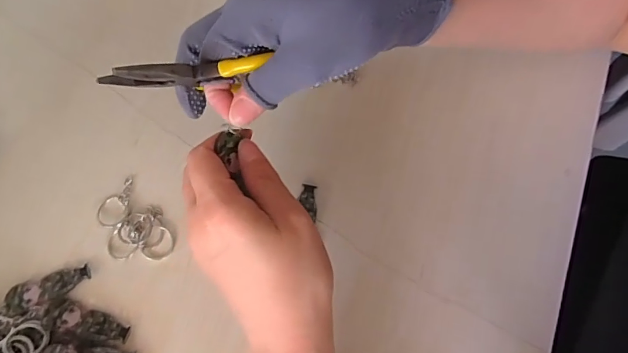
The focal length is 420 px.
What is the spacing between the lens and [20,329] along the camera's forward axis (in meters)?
0.252

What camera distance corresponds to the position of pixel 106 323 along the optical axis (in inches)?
10.51

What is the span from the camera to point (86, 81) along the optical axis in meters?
0.315

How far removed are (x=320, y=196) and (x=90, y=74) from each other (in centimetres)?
20.8

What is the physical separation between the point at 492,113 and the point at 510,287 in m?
0.121

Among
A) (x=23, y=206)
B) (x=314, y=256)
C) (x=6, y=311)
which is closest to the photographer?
(x=314, y=256)

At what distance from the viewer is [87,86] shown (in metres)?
0.314

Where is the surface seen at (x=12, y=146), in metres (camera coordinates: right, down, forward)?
(-0.233, -0.023, 0.297)

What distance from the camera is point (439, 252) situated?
0.990 feet

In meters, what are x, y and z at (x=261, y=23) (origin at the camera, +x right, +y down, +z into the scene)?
(-0.027, -0.078, 0.211)

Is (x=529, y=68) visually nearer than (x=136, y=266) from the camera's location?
No

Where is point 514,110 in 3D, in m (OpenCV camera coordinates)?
(0.141, -0.047, 0.321)

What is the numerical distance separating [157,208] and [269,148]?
9.3 cm

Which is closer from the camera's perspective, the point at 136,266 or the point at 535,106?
the point at 136,266

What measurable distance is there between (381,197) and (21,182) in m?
0.271

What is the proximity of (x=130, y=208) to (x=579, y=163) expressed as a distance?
32.1cm

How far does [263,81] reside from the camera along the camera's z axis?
0.218 metres

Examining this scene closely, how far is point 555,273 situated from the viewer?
0.985ft

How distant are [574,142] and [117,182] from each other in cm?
33.1

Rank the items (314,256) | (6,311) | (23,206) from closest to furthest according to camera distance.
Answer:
(314,256) < (6,311) < (23,206)

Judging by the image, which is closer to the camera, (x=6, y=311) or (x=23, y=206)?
(x=6, y=311)

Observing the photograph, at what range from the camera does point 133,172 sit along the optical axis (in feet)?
0.994

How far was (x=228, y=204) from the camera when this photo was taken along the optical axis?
200 mm
